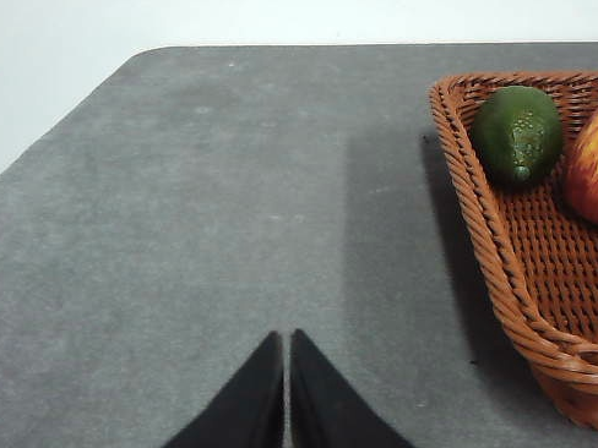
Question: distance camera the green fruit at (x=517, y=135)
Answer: 0.350 meters.

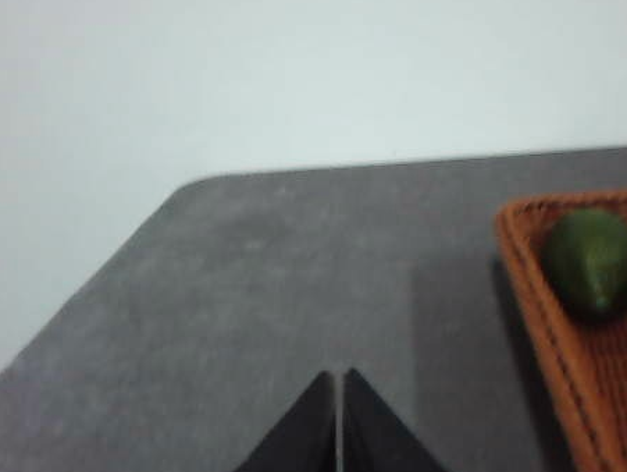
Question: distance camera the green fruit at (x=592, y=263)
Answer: 0.360 meters.

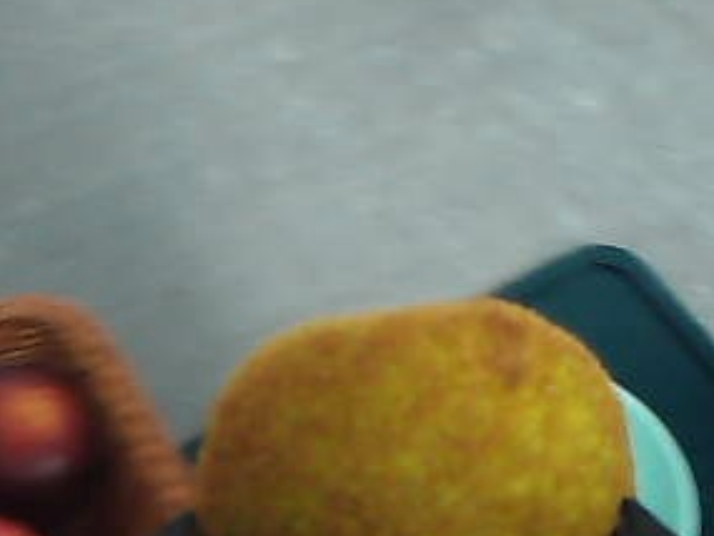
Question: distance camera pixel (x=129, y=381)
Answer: 0.459 meters.

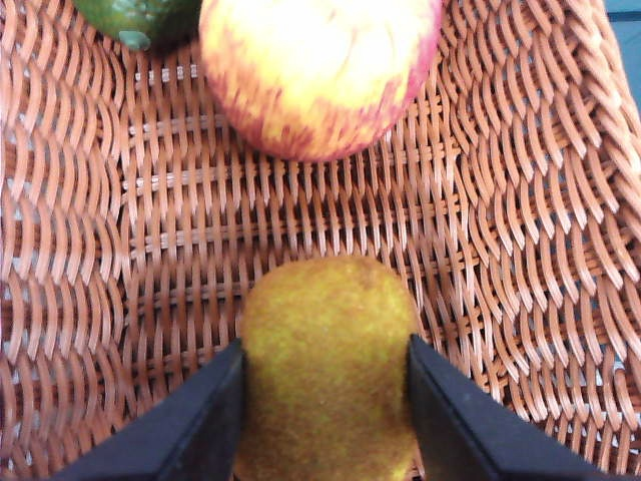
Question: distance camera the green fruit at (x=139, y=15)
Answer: 0.147 meters.

